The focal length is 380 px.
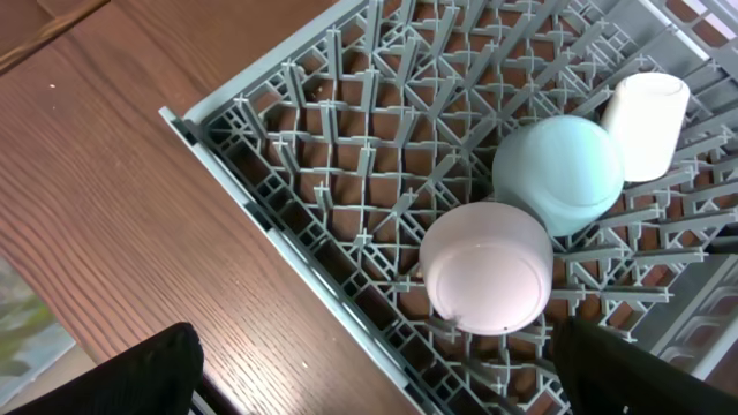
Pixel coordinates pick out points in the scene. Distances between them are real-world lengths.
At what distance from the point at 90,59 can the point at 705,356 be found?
0.676 metres

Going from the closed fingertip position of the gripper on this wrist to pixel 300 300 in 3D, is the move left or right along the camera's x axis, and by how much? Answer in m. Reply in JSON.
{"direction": "left", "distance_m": 0.073}

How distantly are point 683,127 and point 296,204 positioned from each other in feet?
1.525

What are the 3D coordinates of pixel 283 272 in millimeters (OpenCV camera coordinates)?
(-93, 66, 387)

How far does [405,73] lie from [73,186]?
0.377 metres

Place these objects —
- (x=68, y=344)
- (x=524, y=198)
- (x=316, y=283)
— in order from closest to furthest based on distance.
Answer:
(x=316, y=283) → (x=524, y=198) → (x=68, y=344)

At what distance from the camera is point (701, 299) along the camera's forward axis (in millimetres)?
360

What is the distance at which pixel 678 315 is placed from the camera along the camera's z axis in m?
0.362

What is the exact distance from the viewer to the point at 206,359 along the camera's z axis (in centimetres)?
36.8

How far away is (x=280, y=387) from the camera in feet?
1.201

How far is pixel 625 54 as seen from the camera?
0.454 m

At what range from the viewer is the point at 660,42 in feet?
1.426

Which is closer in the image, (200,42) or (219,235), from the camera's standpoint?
(219,235)

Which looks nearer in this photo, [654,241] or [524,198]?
[524,198]

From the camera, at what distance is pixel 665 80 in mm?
344

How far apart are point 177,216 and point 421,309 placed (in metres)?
0.272

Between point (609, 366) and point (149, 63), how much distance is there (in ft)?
1.647

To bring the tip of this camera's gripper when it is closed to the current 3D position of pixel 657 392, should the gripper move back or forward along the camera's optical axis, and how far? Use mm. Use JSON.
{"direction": "back", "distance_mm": 36}

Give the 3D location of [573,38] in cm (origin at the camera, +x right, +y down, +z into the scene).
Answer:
(24.6, -20.8, 45.4)

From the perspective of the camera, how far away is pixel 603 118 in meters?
0.363

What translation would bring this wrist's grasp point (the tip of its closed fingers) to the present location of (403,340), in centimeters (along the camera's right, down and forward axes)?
(3.1, 9.7, 27.4)

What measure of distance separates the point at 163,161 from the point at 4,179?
16.1 centimetres

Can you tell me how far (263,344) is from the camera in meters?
0.373

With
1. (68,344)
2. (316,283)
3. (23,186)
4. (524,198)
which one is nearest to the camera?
(316,283)

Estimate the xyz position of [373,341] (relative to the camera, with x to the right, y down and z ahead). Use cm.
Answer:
(0.0, 10.3, 29.0)

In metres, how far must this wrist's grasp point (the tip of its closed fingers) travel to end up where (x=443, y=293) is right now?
0.227

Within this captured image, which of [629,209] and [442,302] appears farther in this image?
[629,209]
